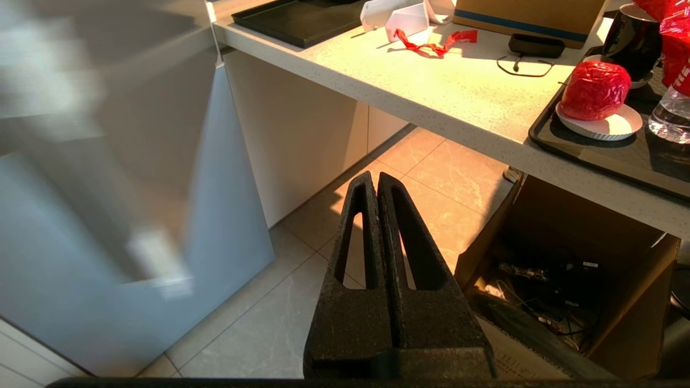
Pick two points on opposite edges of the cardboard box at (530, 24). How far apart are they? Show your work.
Actual size ≈ 25.2 cm
Opposite edges: (460, 24), (594, 24)
Size in the image = 594 - 460 = 134 px
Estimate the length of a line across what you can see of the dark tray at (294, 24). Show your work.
Actual size ≈ 27.3 cm
Opposite edges: (237, 24), (360, 24)
Size in the image = 360 - 237 = 123 px
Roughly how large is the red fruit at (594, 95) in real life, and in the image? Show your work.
Actual size ≈ 7.6 cm
Opposite edges: (584, 119), (608, 63)
Size in the image = √((608 - 584)² + (119 - 63)²) = 61 px
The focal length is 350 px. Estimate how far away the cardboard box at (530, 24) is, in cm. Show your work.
Depth = focal length × actual size / size in the image = 350 × 25.2 / 134 = 65.8 cm
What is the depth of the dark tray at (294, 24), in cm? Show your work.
Depth = focal length × actual size / size in the image = 350 × 27.3 / 123 = 77.7 cm
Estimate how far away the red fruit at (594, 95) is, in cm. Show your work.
Depth = focal length × actual size / size in the image = 350 × 7.6 / 61 = 43.6 cm
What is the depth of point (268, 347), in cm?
110.3
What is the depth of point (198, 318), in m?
1.13
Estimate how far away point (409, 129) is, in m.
1.89
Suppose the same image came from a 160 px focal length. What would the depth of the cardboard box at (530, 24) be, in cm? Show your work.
Depth = focal length × actual size / size in the image = 160 × 25.2 / 134 = 30.1 cm
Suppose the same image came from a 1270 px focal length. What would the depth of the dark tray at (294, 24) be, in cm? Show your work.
Depth = focal length × actual size / size in the image = 1270 × 27.3 / 123 = 281.9 cm
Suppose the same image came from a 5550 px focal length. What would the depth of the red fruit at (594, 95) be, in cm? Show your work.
Depth = focal length × actual size / size in the image = 5550 × 7.6 / 61 = 691.5 cm
